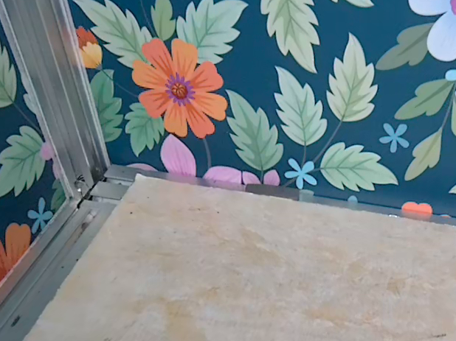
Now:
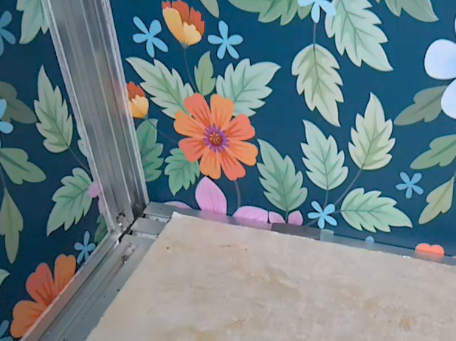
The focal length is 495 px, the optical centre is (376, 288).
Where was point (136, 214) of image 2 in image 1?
[96, 178]
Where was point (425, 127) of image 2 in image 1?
[410, 71]
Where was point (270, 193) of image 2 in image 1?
[243, 151]
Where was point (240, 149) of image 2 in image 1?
[207, 102]
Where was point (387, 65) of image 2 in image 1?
[366, 1]
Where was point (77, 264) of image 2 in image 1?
[32, 234]
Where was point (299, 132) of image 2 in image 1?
[272, 81]
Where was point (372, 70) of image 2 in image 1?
[350, 6]
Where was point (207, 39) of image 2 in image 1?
out of view
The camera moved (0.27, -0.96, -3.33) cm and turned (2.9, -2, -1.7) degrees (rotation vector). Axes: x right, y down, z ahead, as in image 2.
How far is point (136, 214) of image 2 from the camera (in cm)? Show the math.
In image 1: (96, 178)
Lens distortion: small, but non-square pixels can throw off triangulation
Depth by eye ≈ 54.6 cm
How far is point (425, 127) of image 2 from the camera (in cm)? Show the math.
In image 1: (410, 71)
Lens distortion: small, but non-square pixels can throw off triangulation
Depth by eye ≈ 46.8 cm
